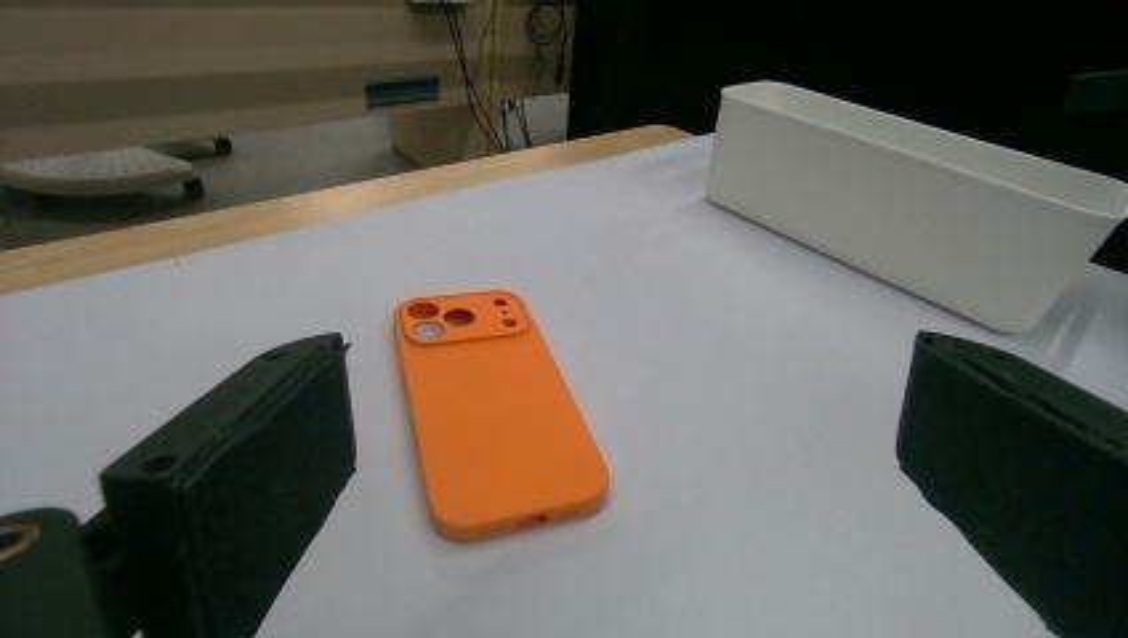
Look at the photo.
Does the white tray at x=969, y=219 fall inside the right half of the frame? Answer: Yes.
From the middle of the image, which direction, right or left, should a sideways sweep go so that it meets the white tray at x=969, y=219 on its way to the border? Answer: Right.
